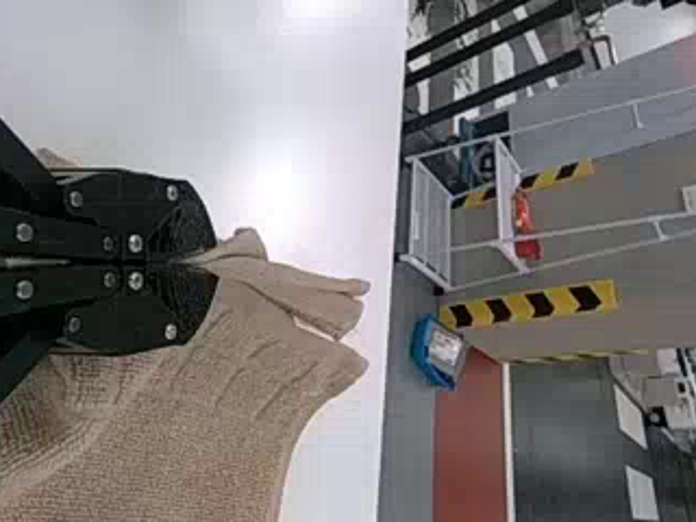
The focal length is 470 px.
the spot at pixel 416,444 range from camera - 1995 millimeters
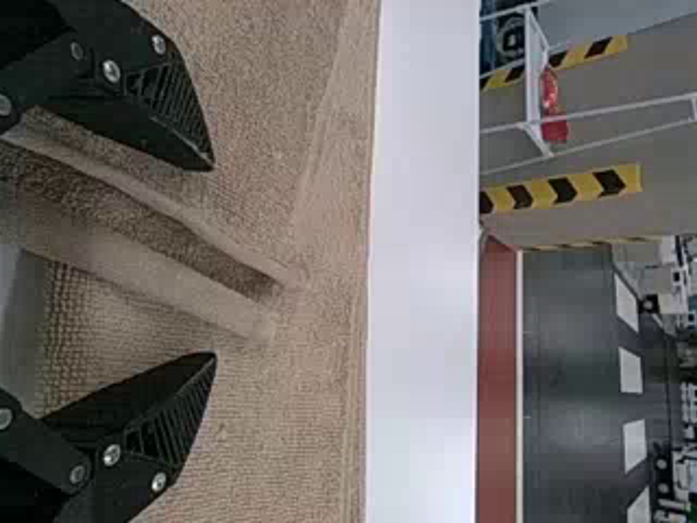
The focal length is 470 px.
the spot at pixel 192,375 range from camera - 173 millimeters
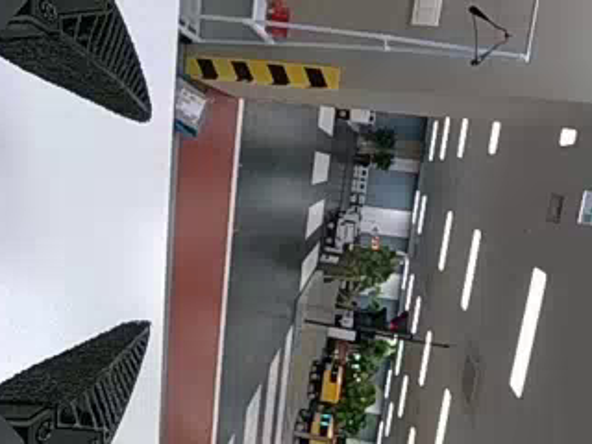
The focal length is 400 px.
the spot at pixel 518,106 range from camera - 1925 millimeters
